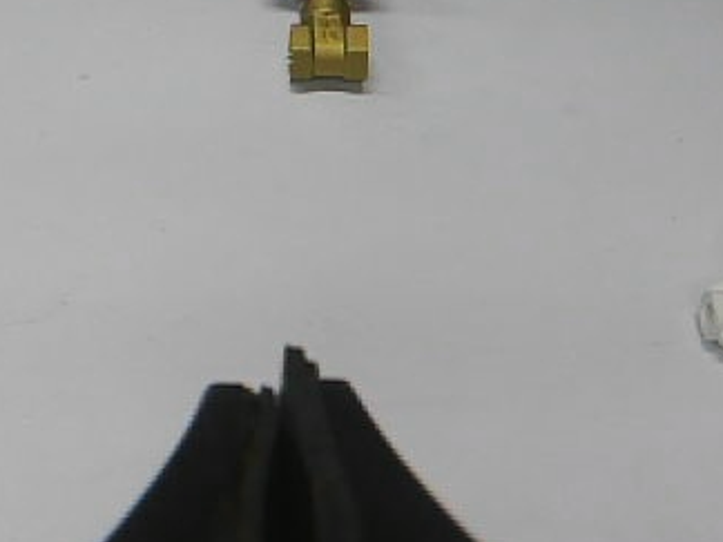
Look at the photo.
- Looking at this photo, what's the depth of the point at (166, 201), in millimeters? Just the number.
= 426
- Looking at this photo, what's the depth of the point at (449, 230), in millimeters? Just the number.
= 430
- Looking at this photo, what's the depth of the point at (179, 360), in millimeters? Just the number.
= 380
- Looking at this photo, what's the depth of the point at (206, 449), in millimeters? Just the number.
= 107
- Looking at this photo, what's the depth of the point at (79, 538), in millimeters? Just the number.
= 335
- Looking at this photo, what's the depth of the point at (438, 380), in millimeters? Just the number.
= 385
